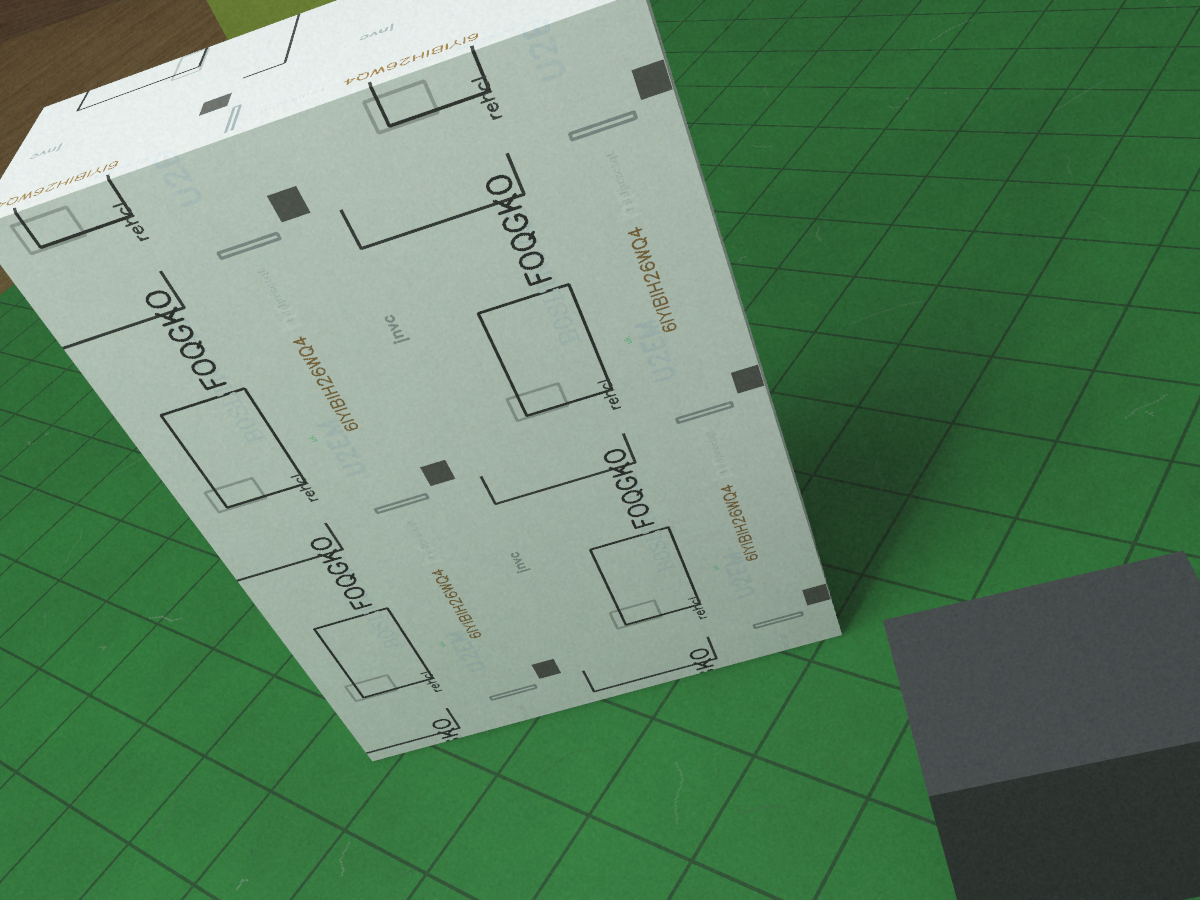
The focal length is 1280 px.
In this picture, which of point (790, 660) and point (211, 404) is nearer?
point (211, 404)

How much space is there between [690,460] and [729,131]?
1.132ft

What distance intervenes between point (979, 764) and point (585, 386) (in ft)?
0.419

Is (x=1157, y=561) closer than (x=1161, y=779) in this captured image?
No

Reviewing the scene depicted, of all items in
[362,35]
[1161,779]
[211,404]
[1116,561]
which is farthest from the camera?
[1116,561]

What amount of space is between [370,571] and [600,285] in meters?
0.111

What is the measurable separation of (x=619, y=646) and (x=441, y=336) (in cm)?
12.3

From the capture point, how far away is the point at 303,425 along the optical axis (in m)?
0.322

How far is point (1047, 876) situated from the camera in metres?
0.292

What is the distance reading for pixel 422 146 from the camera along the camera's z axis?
27.6 cm

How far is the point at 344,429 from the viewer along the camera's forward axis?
0.323 metres

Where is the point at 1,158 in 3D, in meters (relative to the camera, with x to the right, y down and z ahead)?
(-1.462, -0.712, 3.123)

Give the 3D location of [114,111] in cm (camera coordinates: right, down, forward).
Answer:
(-11.6, -8.1, 30.5)

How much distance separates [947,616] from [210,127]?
0.201 meters

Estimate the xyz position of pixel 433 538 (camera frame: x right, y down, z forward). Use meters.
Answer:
(-0.046, 0.024, 0.350)

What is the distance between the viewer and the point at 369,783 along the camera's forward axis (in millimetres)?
405

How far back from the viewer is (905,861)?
329 millimetres

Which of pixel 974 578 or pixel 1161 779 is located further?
pixel 974 578

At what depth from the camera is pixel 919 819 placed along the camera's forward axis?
0.336 metres

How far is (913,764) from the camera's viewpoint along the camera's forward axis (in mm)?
348

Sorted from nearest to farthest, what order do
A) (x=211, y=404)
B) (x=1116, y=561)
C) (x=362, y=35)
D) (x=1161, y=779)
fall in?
(x=1161, y=779) < (x=362, y=35) < (x=211, y=404) < (x=1116, y=561)

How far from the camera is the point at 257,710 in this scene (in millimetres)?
445

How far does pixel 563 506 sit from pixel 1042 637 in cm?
12.7
